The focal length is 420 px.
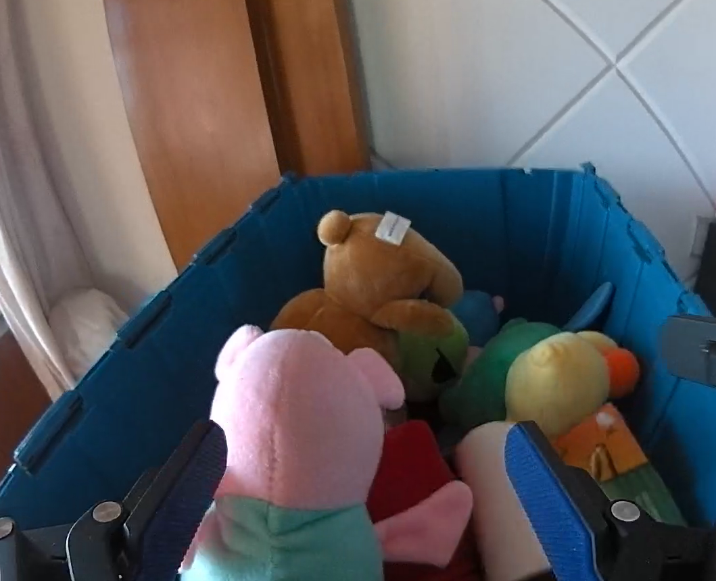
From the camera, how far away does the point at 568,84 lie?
585 millimetres

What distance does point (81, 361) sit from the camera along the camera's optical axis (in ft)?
3.329

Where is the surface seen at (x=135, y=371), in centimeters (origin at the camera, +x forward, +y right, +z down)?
(27.1, -16.3, 5.8)

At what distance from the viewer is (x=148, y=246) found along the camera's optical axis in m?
1.129

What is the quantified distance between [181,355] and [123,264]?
108.2 centimetres

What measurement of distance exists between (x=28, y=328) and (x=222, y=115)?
922mm

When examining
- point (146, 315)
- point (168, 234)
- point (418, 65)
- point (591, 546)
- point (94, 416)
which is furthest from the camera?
point (168, 234)

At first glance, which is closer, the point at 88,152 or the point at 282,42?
the point at 282,42

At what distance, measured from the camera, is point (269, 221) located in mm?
462

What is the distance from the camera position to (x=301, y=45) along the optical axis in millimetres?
584

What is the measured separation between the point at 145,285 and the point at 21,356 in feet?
1.645

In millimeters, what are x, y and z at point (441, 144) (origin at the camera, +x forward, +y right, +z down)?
(713, 149, -265)

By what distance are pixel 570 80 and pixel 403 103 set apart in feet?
0.984

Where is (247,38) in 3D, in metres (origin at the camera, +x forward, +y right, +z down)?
(0.555, -0.175, -0.397)

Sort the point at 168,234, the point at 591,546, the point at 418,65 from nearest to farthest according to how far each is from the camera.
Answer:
1. the point at 591,546
2. the point at 418,65
3. the point at 168,234

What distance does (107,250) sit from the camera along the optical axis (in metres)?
1.190

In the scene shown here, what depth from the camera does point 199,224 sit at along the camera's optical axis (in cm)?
78.0

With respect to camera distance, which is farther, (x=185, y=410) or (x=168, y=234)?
(x=168, y=234)

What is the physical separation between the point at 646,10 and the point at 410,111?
48.5 centimetres

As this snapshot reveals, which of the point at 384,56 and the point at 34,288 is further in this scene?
the point at 34,288

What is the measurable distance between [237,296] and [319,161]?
0.370 m

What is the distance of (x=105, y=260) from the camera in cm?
121.5

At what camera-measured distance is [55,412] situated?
20.1cm
